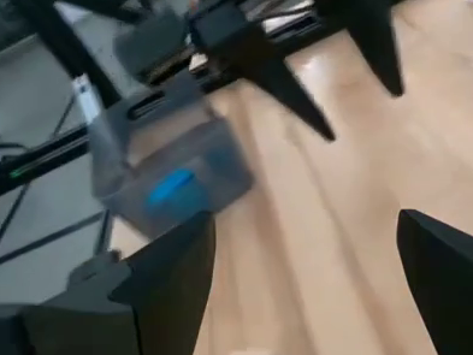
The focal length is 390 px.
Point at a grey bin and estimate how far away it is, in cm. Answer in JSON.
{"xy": [171, 172], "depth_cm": 33.3}
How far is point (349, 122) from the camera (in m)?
0.401
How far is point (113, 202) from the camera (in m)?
0.311
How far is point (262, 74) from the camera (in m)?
0.192
